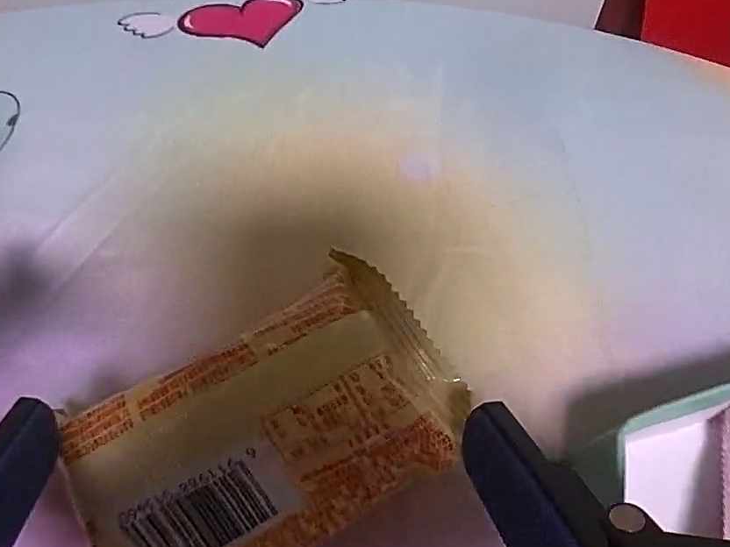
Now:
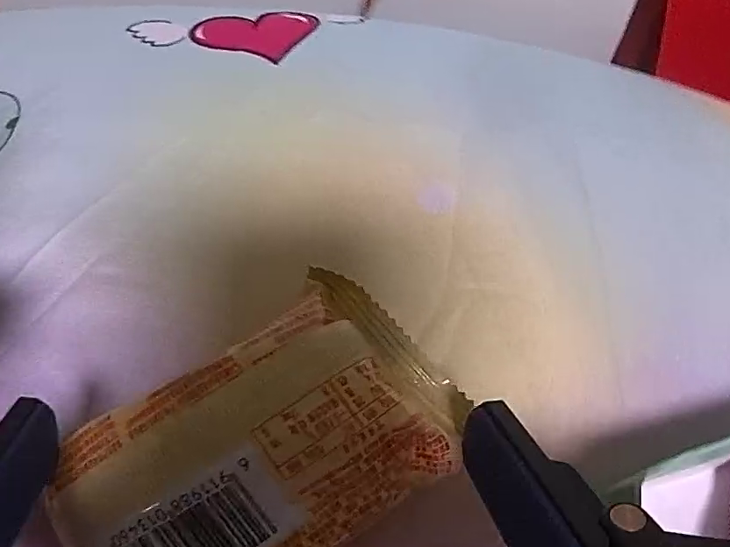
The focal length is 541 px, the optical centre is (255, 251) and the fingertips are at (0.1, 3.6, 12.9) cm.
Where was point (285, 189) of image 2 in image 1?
[275, 167]
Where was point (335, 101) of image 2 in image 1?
[320, 80]
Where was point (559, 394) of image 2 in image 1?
[546, 350]
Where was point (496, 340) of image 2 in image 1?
[481, 300]
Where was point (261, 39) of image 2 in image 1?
[247, 24]
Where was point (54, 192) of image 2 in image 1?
[56, 184]
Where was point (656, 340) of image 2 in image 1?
[644, 295]
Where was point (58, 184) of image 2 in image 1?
[59, 176]
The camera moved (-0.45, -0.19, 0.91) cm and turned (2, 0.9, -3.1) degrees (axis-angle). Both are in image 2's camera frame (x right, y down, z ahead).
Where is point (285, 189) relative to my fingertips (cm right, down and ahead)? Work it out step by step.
In image 1: (275, 167)
Lens distortion: small
With the camera's turn undone = (275, 167) rotated by (-2, -0.9, 3.1) degrees = (270, 187)
Disparity in x = 270 - 285 = -15 px
Pixels from centre = 270 - 255 = 15 px
Depth = (focal length × move right - pixels from centre × move ahead) / disparity = (541 × (-0.45) - 15 × 0.91) / (-15) = (-243.45 - 13.65) / (-15) = -257.1 / (-15) = 17.1 cm
Right of the camera = (x - centre x) × depth / focal length = (285 - 255) × 17.1 / 541 = 0.9 cm
Down from the camera = (y - centre y) × depth / focal length = (189 - 251) × 17.1 / 541 = -2.0 cm
From the fingertips = (right, down, depth) - fingertips = (0.9, -2.0, 17.1) - (0.1, 3.6, 12.9) = (0.8, -5.6, 4.2) cm
Would closing now pinch that exact spot? no
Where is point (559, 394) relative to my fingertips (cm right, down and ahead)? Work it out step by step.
In image 1: (546, 350)
Lens distortion: too large to triangulate
Depth ≈ 13.4 cm
Right of the camera ≈ 8.7 cm
Down from the camera ≈ 4.1 cm
From the fingertips = (right, down, depth) - fingertips = (8.7, 4.1, 13.4) - (0.1, 3.6, 12.9) = (8.6, 0.5, 0.5) cm
Would closing now pinch that exact spot? no
